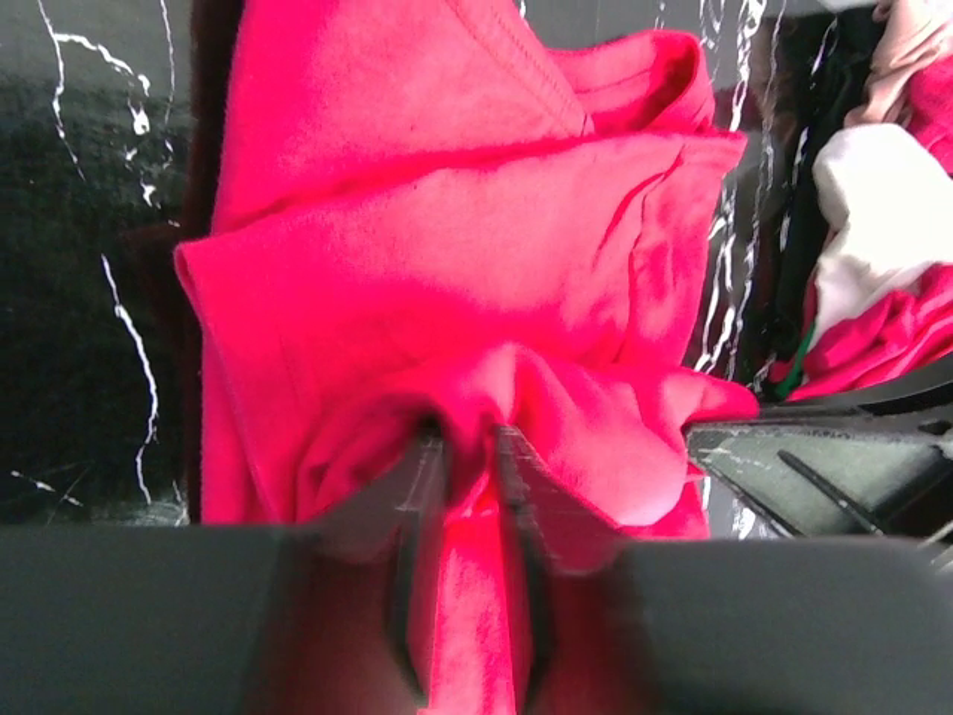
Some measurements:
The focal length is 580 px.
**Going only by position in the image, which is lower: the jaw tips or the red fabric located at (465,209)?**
The jaw tips are lower in the image.

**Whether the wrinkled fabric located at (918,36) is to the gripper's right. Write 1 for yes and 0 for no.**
1

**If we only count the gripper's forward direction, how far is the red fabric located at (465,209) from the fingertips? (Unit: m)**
Roughly 0.051 meters.

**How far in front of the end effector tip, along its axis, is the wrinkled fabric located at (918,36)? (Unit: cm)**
28.1 centimeters in the pointing direction.

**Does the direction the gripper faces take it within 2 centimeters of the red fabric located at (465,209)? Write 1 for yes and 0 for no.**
0

